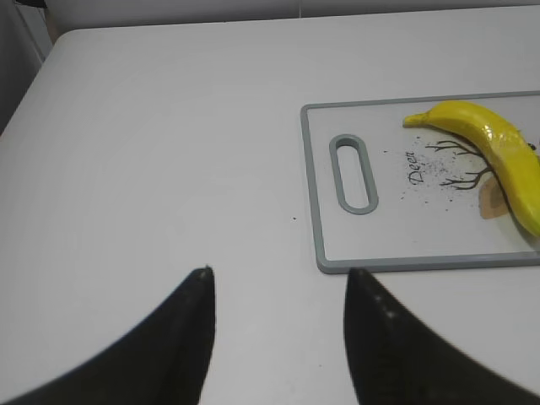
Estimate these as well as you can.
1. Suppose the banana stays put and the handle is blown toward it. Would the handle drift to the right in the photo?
yes
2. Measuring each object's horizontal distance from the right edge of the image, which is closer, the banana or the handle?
the banana
